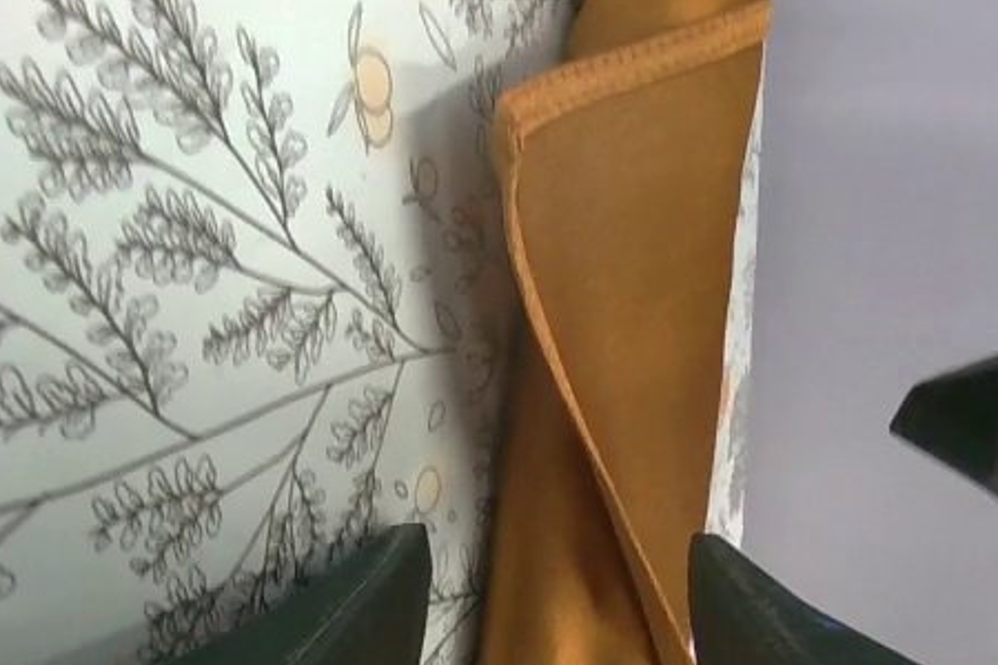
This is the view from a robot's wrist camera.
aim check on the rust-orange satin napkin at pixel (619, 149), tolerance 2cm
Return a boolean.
False
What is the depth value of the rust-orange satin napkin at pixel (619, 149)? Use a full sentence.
From where the picture was taken, the rust-orange satin napkin at pixel (619, 149) is about 16.5cm away.
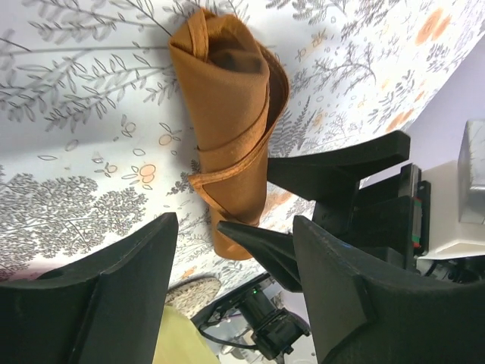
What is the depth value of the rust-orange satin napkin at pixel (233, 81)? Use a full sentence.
From where the picture was taken, the rust-orange satin napkin at pixel (233, 81) is about 13.3cm away.
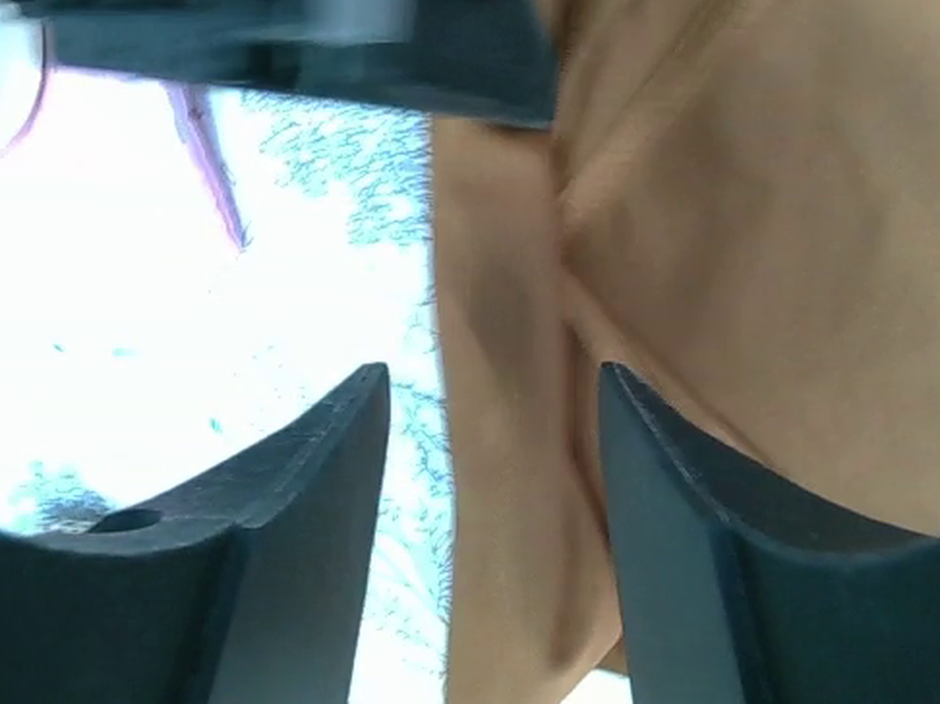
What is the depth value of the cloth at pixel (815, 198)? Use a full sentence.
From where the picture was taken, the cloth at pixel (815, 198) is about 17.2cm away.
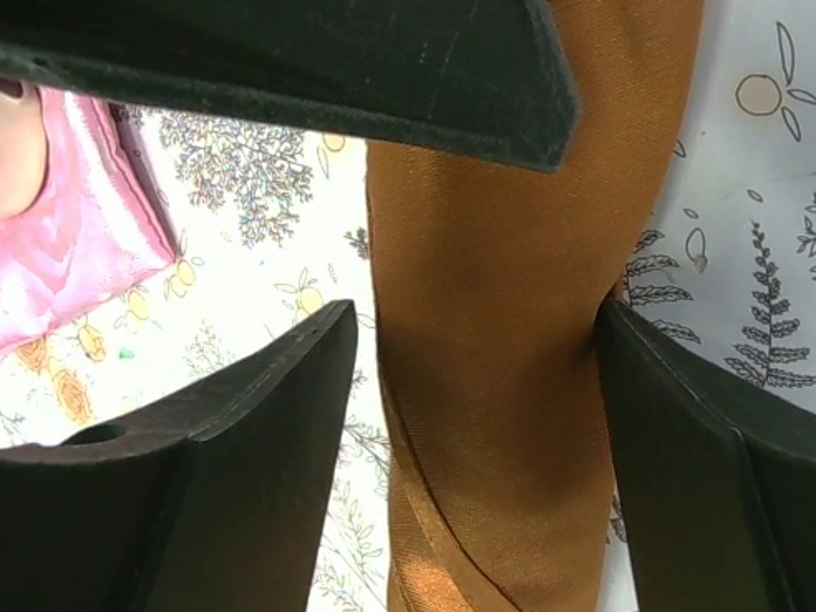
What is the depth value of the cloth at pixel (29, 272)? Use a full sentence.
From where the picture was taken, the cloth at pixel (29, 272) is about 25.9cm away.
